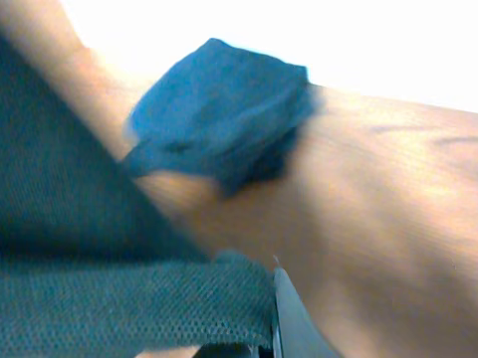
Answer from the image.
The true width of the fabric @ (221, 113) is 23 cm.
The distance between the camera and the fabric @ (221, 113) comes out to 46 cm.
